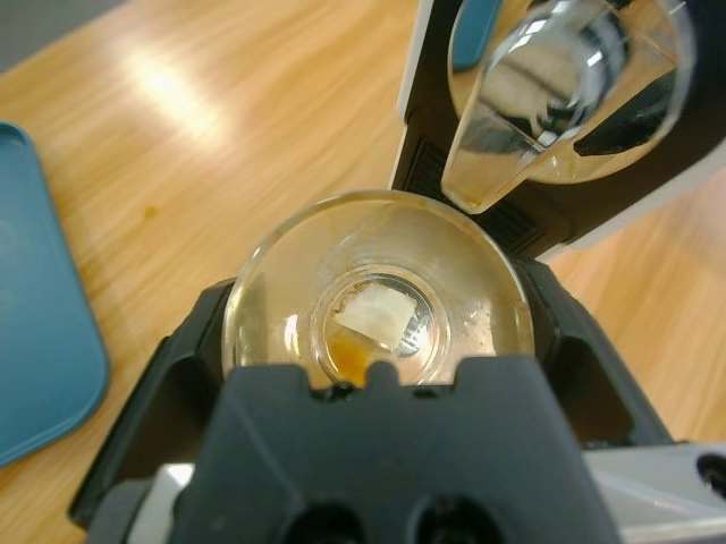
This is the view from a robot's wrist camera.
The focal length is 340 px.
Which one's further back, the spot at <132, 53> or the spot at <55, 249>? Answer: the spot at <132, 53>
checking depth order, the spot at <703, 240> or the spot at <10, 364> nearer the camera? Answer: the spot at <10, 364>
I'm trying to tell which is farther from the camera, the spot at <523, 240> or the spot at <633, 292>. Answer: the spot at <633, 292>
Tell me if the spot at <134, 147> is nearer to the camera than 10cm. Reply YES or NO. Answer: NO
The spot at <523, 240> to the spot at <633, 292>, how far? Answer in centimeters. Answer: approx. 18.1cm
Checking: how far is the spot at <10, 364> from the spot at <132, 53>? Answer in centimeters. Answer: approx. 26.1cm
